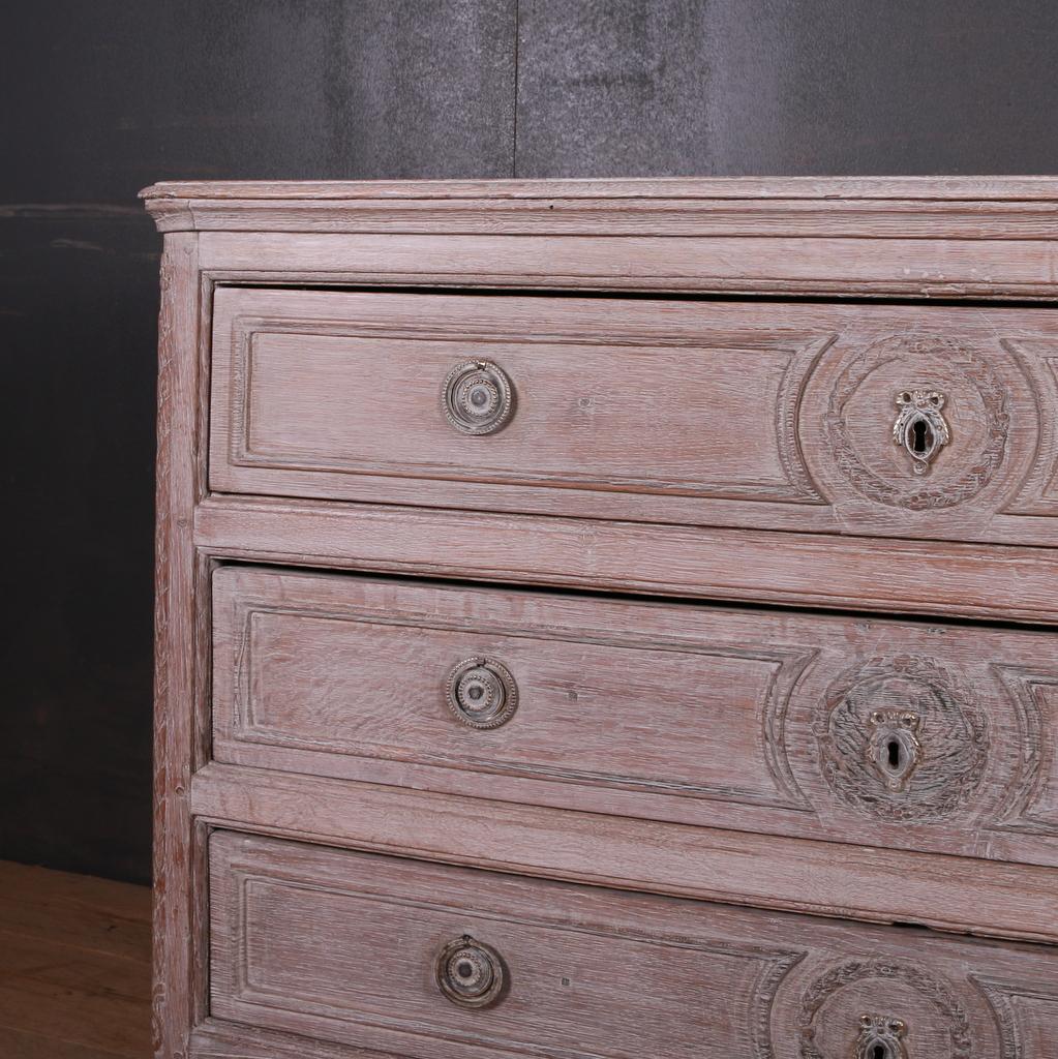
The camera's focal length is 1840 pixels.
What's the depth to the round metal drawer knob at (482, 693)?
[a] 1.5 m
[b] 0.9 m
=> [a] 1.5 m
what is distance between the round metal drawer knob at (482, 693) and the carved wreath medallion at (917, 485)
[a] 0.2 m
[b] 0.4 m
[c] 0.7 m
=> [b] 0.4 m
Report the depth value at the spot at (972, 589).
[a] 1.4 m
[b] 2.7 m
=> [a] 1.4 m
